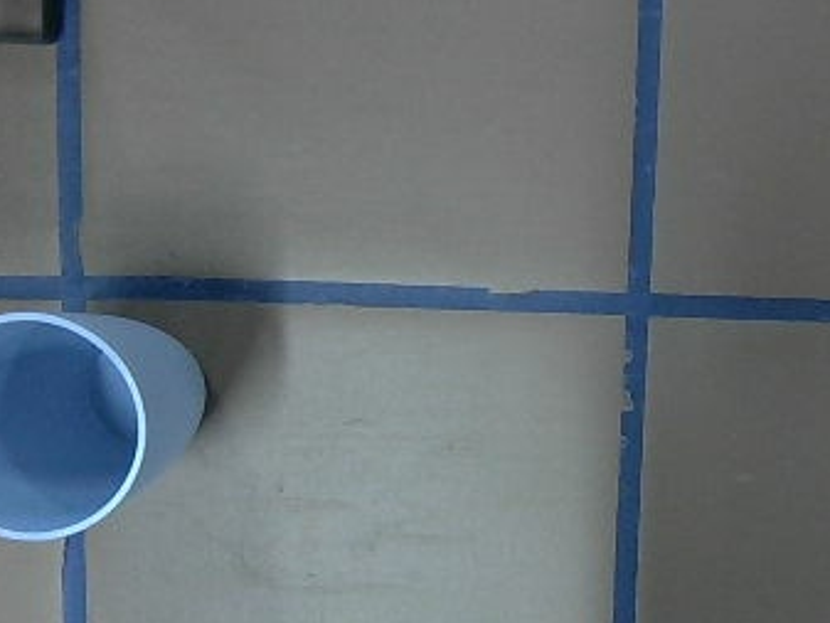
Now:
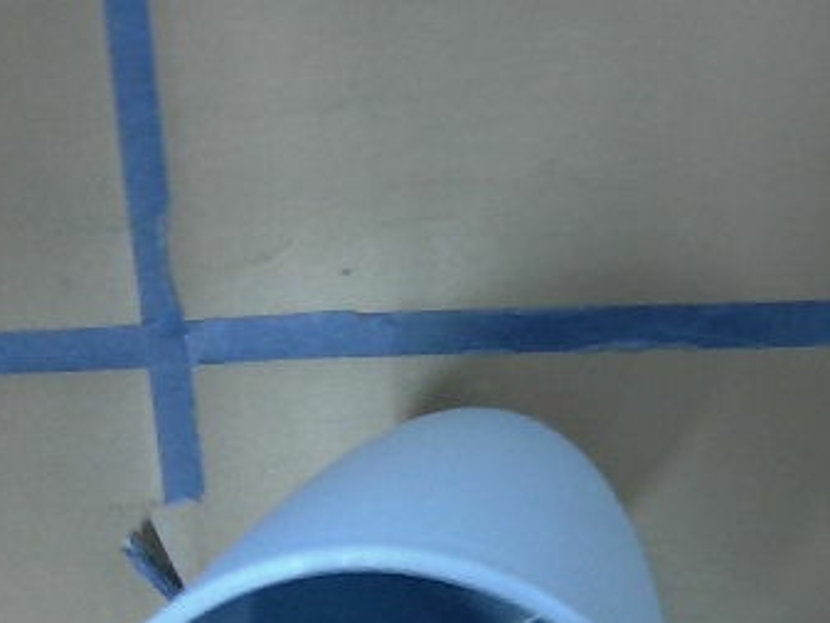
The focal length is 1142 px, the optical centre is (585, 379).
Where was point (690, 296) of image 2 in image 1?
[348, 275]
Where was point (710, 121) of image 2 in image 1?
[359, 190]
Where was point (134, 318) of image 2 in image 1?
[56, 272]
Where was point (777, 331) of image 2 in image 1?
[390, 295]
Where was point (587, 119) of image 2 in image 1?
[299, 185]
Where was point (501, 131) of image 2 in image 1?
[255, 188]
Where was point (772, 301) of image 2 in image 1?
[388, 280]
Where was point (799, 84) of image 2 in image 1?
[401, 175]
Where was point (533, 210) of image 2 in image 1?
[270, 227]
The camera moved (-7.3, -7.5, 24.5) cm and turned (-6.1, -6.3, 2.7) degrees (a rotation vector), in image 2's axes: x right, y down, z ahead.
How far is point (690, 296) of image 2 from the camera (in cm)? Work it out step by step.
Same point in image 1: (348, 275)
Lens distortion: small
Corrected for the turn = (348, 275) rotated by (6.1, 6.3, -2.7) degrees = (467, 162)
Shift in x = 467 - 690 = -223 px
Pixels from centre = 467 - 585 = -118 px
Depth = (focal length * move right - pixels from centre * move ahead) / shift = (1142 * (-7.3) - (-118) * 24.5) / (-223) = (-8336.6 - (-2891)) / (-223) = -5445.6 / (-223) = 24.4 cm
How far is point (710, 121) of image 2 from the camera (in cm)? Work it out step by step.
Same point in image 1: (359, 190)
Lens distortion: small
Corrected for the turn = (359, 190) rotated by (6.1, 6.3, -2.7) degrees = (472, 75)
Shift in x = 472 - 710 = -238 px
Pixels from centre = 472 - 585 = -113 px
Depth = (focal length * move right - pixels from centre * move ahead) / shift = (1142 * (-7.3) - (-113) * 24.5) / (-238) = (-8336.6 - (-2768.5)) / (-238) = -5568.1 / (-238) = 23.4 cm
